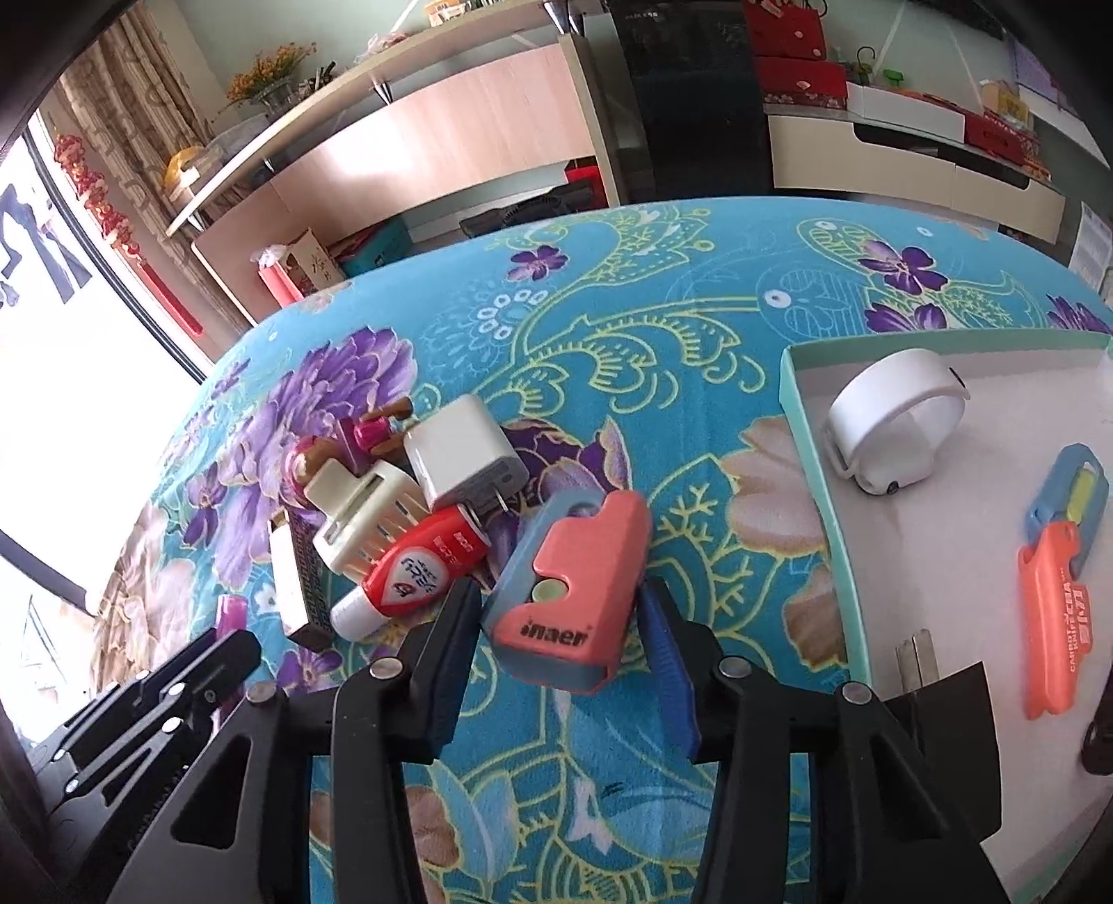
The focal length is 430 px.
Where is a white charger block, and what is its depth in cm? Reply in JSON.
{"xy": [461, 456], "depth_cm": 16.9}
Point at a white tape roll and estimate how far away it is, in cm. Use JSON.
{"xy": [878, 412], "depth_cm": 10.6}
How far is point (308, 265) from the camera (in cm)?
109.1
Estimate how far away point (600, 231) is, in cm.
26.6
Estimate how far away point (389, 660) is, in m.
0.077
